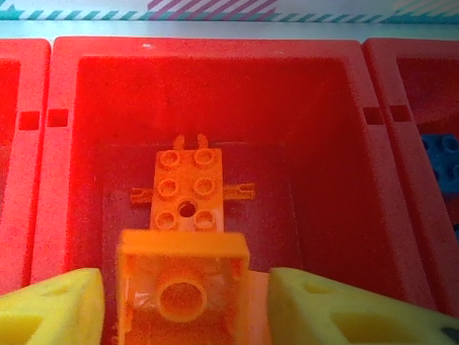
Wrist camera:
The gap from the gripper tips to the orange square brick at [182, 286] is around 3 millimeters.
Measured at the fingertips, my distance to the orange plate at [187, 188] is 86 millimeters.
